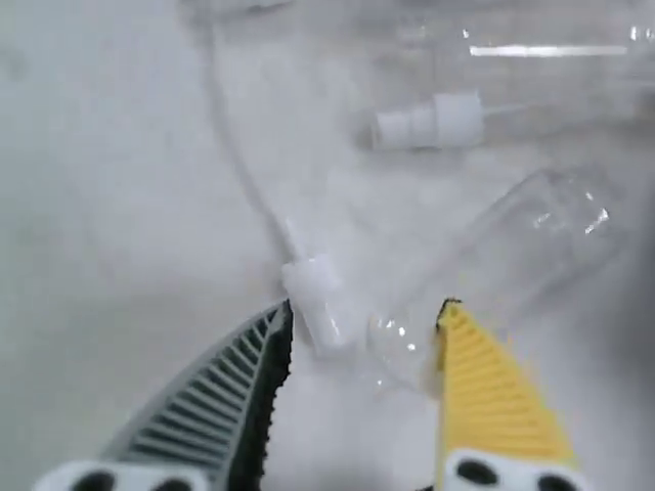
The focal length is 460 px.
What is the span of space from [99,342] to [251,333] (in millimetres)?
137

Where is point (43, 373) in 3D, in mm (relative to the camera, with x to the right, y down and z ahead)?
(-134, 60, 217)

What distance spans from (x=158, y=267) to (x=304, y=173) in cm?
8.1

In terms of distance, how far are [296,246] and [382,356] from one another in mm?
62

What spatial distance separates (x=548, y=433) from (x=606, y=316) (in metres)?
0.134

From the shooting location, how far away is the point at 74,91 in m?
0.225

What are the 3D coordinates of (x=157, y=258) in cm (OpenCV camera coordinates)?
(-8.0, 0.5, 21.5)

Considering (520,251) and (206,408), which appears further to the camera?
(520,251)

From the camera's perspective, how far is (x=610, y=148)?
0.645 ft

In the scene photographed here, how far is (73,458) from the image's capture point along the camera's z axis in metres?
0.214

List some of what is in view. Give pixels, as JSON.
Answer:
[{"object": "clear bottle", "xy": [513, 247]}]

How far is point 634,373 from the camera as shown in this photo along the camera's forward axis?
0.631 ft

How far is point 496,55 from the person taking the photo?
205 millimetres

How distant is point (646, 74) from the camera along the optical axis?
7.73 inches

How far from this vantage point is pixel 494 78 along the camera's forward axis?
20.4 cm

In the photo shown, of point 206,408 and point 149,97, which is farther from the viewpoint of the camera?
point 149,97

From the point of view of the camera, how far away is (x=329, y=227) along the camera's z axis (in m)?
0.207
